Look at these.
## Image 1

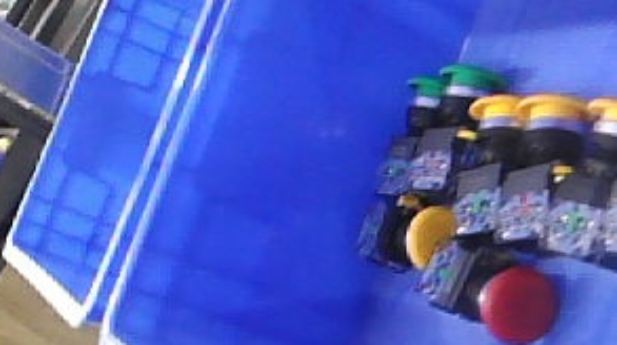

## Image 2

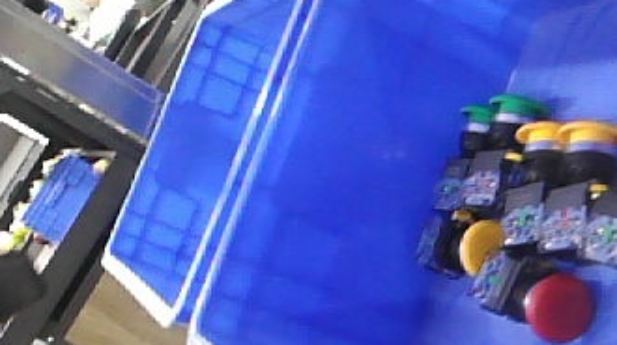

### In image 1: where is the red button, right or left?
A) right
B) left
A)

